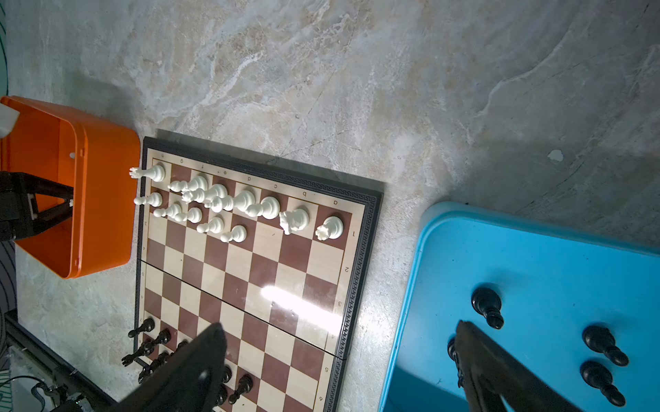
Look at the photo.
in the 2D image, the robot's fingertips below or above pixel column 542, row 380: above
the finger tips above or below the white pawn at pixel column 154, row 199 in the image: below
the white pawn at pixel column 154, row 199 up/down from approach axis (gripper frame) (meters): 0.031 down
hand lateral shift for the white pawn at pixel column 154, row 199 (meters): 0.211 left
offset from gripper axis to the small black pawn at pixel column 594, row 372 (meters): 0.174 right; 0.079 down
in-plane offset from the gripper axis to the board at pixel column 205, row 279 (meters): 0.148 left; 0.103 down
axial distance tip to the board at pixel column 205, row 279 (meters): 0.138
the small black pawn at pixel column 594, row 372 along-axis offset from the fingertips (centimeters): 2.8
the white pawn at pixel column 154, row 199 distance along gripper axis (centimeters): 18.3
